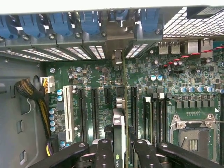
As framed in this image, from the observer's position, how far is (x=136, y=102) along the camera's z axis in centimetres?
21.6

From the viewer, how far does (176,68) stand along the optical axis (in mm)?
213

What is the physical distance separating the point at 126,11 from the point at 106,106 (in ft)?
0.495

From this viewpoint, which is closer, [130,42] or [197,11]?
[197,11]

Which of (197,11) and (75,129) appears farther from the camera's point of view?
(75,129)

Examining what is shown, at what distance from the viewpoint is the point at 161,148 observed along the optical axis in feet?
0.322

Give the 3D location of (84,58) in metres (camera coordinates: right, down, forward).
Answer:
(-0.039, -0.039, 0.200)

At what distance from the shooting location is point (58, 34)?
4.10 inches

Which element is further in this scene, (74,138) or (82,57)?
(74,138)

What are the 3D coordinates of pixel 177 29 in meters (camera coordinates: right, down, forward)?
(0.072, -0.061, 0.148)

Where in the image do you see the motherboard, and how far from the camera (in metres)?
(175, 87), 0.217 metres

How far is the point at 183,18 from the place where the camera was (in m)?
0.118

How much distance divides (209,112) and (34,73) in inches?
10.81

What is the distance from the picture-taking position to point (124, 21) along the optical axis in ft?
0.338

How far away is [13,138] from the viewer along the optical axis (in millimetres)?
149

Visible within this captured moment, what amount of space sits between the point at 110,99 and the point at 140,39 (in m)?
0.125

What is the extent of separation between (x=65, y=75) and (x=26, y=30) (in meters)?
0.125

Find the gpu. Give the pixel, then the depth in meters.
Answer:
(118, 122), 0.129 meters

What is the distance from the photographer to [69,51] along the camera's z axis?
14.1 centimetres
